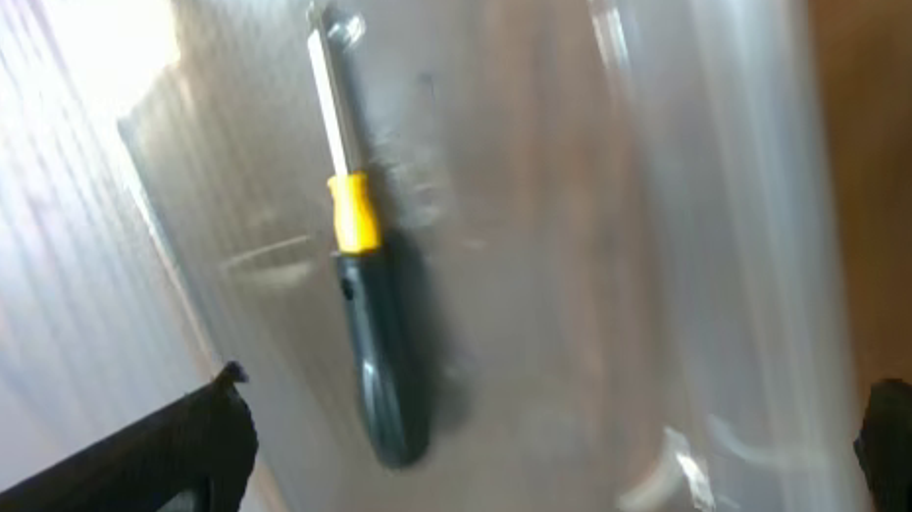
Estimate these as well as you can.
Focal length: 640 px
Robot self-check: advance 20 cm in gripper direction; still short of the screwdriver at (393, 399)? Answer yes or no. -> No.
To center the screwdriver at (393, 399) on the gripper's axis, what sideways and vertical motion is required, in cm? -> 5.4 left, then 7.9 down
